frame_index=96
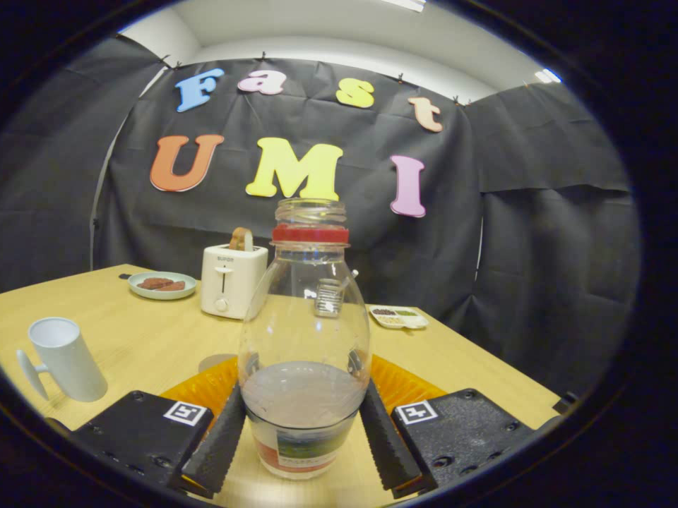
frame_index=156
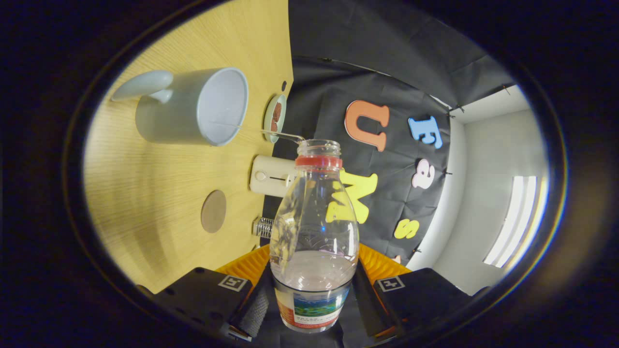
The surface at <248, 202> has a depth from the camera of 50.2 centimeters.
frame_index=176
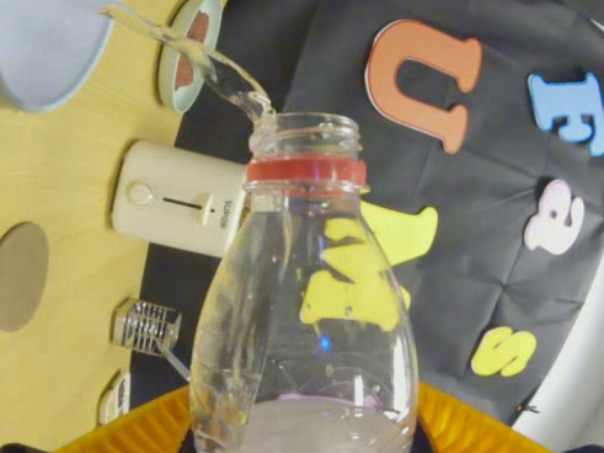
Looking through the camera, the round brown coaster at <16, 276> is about 26.0 centimeters away.
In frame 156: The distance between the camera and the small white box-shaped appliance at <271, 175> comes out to 44.7 centimeters.
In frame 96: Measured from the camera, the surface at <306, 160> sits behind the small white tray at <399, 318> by 26.2 centimeters.
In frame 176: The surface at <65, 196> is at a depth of 33.2 centimeters.
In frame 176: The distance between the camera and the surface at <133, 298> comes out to 66.0 centimeters.
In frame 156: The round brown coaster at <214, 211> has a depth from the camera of 26.9 centimeters.
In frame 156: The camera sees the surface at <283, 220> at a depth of 9.3 centimeters.
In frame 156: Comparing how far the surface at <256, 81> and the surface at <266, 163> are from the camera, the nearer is the surface at <256, 81>.
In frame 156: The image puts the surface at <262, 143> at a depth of 54.5 centimeters.
